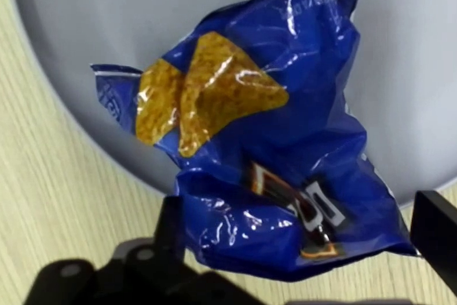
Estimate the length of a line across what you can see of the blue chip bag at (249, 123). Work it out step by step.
Physical size ~ 11.5 cm
Edges: (224, 7), (284, 280)
Size in pixels = sqrt((284 - 224)**2 + (280 - 7)**2) = 280 px
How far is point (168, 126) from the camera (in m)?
0.156
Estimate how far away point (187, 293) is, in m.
0.091
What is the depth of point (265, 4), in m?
0.161
